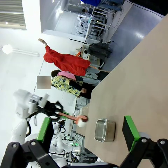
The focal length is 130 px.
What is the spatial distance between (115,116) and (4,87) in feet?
15.440

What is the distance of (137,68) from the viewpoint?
544 mm

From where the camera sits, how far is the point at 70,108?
470.7cm

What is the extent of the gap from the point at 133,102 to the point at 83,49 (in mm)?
3828

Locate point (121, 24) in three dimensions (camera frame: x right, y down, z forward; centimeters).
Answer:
(104.3, -169.6, 323.5)

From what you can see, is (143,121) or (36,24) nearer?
(143,121)

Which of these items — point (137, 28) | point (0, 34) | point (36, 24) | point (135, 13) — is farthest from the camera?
point (0, 34)

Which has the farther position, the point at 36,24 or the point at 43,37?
the point at 43,37

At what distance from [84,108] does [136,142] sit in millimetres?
2179

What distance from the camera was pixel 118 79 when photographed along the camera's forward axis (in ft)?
2.408

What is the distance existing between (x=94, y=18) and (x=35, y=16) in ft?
7.090

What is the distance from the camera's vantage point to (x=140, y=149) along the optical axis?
0.086 m

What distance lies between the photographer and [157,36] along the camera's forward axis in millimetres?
421

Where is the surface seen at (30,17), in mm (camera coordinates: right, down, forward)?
(-1573, -1920, 3131)

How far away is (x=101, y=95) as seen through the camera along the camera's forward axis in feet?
3.244

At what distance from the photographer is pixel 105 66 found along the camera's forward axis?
401.7 centimetres

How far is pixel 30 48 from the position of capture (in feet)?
14.302
